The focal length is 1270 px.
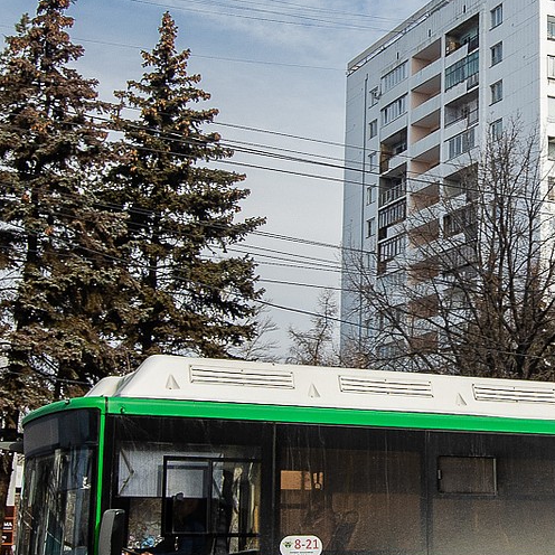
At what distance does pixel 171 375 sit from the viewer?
12.7 meters

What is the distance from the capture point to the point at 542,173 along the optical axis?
37.4 meters

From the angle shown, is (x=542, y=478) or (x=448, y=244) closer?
(x=542, y=478)

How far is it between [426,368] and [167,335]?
7687 millimetres

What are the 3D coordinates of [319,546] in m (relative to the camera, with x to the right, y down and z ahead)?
(0.41, 2.64, 12.45)

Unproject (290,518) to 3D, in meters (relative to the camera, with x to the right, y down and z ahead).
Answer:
(0.13, 2.36, 12.43)

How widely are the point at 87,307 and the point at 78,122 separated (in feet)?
13.5

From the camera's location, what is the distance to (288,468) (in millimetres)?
12591

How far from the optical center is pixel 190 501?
39.7ft

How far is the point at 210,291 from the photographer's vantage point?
31.3 m

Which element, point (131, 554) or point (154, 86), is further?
point (154, 86)

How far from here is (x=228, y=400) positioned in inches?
501

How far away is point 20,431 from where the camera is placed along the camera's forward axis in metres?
13.6

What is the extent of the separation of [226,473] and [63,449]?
1.57 metres

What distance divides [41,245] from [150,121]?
18.7 ft

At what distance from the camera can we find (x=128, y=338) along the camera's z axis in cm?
2945

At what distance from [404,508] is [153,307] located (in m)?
17.7

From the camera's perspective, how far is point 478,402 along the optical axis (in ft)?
45.8

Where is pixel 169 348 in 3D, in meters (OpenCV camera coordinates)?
(-2.51, 1.68, 30.24)

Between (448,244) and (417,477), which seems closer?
(417,477)

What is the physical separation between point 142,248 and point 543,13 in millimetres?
53131
